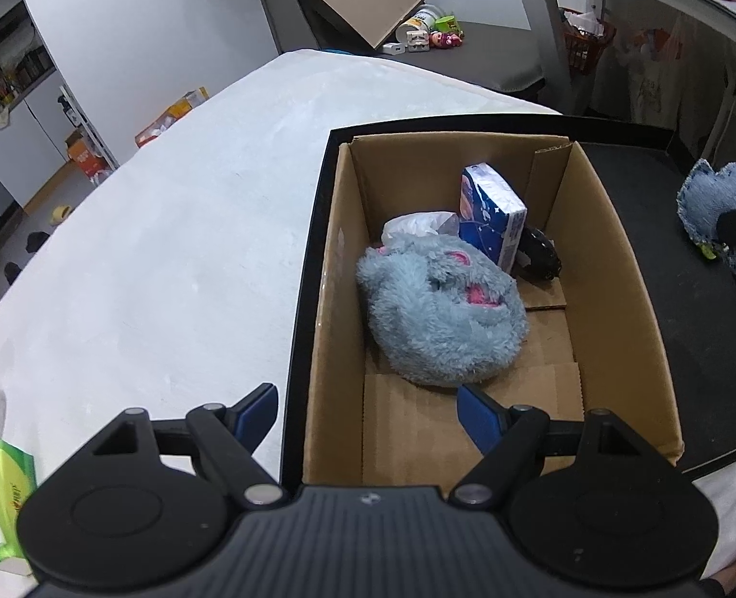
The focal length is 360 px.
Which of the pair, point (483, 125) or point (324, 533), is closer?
point (324, 533)

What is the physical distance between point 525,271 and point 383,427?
0.498 ft

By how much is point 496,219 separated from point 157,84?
5.126 ft

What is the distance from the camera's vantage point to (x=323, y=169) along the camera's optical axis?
31.8 cm

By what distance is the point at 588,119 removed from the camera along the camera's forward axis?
301mm

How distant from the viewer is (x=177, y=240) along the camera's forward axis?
0.36m

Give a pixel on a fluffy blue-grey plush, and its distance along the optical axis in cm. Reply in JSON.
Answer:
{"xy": [441, 310], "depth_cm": 17.7}

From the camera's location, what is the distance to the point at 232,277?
310mm

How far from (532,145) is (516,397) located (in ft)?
0.53

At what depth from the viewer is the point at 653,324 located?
12.4cm

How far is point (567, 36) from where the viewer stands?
41.6 cm

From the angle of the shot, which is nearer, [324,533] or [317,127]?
[324,533]

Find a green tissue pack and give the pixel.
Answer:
(7,503)

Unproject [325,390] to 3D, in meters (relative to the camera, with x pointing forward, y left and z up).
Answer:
(0.142, 0.017, -0.037)

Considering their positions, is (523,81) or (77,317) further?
(523,81)

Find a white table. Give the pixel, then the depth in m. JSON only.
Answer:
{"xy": [156, 252], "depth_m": 0.357}

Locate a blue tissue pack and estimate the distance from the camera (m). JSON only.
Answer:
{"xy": [494, 213], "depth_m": 0.195}

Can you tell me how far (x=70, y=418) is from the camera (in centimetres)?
25.8

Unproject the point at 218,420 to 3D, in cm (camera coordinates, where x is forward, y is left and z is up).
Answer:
(8.6, 4.0, -3.2)

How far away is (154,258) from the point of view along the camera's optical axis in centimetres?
35.2

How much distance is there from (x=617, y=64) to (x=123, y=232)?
0.96 metres

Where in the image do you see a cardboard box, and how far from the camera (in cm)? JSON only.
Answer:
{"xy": [609, 291], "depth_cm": 16.6}
